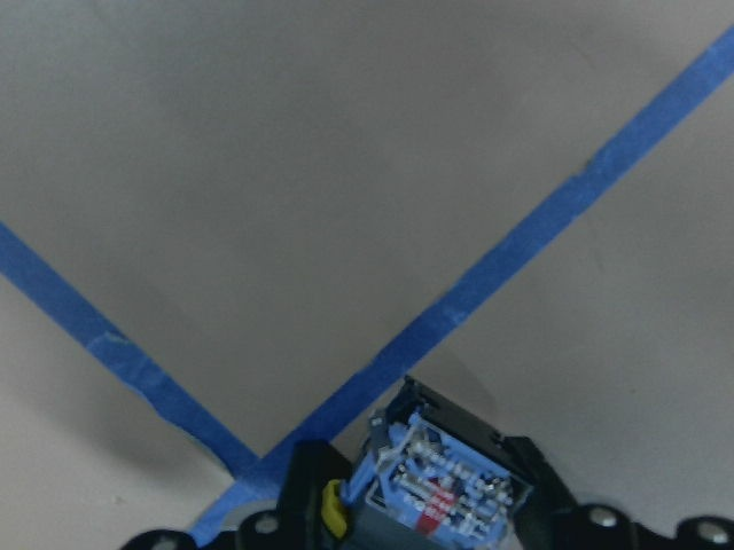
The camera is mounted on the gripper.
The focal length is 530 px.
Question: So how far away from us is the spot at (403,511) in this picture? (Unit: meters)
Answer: 0.114 meters

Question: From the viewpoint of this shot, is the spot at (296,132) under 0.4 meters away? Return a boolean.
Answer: true

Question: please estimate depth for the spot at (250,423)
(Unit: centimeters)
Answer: 16.0 centimeters

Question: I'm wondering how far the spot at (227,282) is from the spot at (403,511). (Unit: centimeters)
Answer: 7.7 centimeters

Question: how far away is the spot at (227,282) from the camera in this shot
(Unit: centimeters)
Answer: 15.1 centimeters

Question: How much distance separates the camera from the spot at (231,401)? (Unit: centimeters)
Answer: 15.8 centimeters

